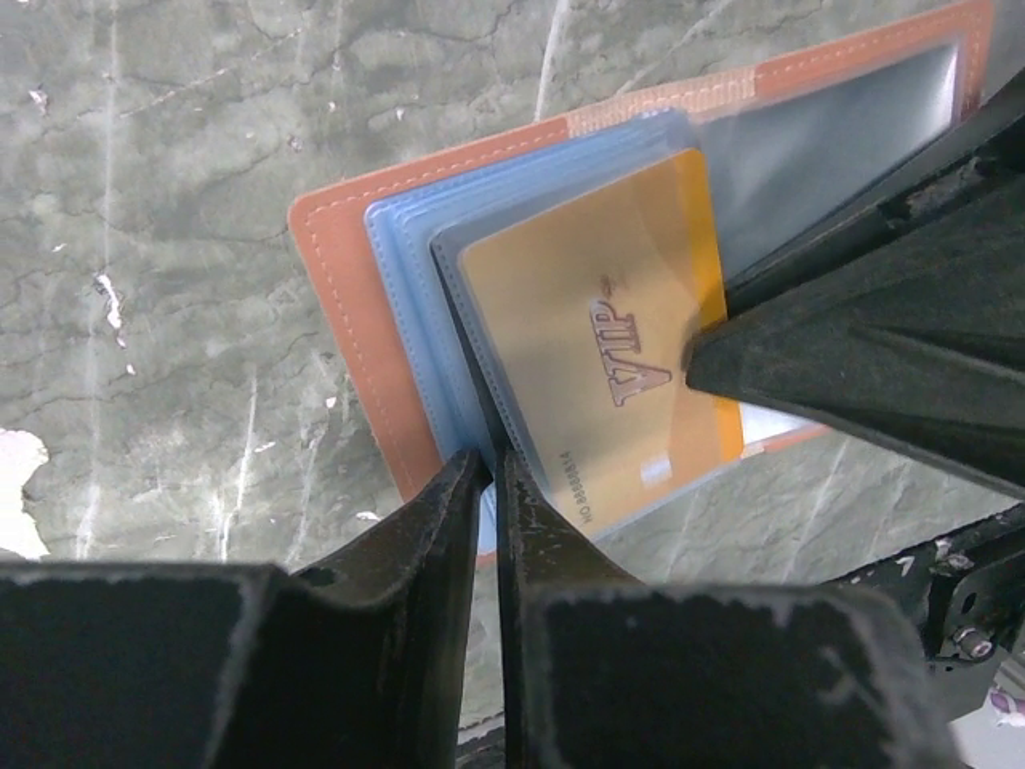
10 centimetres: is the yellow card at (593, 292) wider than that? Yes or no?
no
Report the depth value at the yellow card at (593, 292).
135 millimetres
